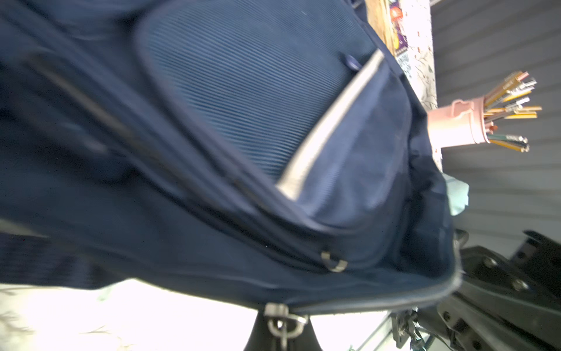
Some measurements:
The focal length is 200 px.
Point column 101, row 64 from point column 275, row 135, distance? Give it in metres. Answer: Taking depth into account, point column 101, row 64 and point column 275, row 135 are 0.072 m apart.
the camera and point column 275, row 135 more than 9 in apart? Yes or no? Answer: No.
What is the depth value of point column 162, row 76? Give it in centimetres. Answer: From the lens, point column 162, row 76 is about 7.9 cm away.
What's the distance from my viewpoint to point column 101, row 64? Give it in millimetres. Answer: In camera coordinates, point column 101, row 64 has a depth of 73 mm.
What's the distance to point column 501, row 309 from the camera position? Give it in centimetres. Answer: Seen from the camera, point column 501, row 309 lies at a depth of 11.8 cm.
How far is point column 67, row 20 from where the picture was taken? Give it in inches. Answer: Point column 67, row 20 sits 2.9 in from the camera.
